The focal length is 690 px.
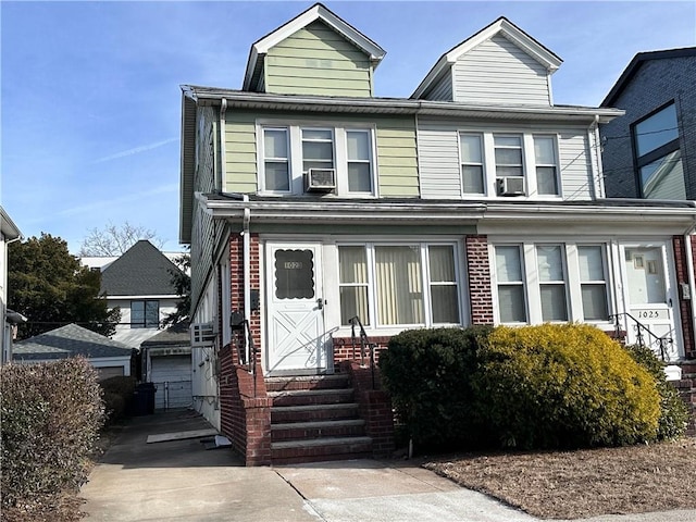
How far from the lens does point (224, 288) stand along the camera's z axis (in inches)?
500

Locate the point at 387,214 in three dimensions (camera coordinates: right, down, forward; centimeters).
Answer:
(66, -77, 1160)

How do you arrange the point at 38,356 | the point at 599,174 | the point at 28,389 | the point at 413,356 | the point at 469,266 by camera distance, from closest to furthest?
1. the point at 28,389
2. the point at 413,356
3. the point at 469,266
4. the point at 599,174
5. the point at 38,356

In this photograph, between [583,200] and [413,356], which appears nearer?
[413,356]

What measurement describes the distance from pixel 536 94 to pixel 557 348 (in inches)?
303

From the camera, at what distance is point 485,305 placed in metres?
12.1

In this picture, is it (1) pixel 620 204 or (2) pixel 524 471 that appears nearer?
(2) pixel 524 471

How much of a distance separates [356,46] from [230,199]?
186 inches

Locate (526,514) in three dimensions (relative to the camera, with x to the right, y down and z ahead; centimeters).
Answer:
(153, 217, 593)

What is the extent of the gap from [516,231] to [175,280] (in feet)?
86.8

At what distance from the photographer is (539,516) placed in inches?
230

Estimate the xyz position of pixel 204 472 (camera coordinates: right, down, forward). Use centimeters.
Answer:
(-177, 261, 858)

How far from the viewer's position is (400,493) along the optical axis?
690 cm

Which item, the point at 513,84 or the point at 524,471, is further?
the point at 513,84

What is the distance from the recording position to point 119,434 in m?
16.1

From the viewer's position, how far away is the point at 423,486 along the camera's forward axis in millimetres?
7188

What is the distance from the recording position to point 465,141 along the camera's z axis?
45.9ft

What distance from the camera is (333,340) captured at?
11.4m

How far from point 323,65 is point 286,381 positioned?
658cm

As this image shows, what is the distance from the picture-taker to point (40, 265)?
33.9 metres

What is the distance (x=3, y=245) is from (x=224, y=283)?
9.49 metres

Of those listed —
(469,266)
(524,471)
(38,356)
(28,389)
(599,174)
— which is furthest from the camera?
(38,356)

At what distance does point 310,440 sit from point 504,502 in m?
3.50
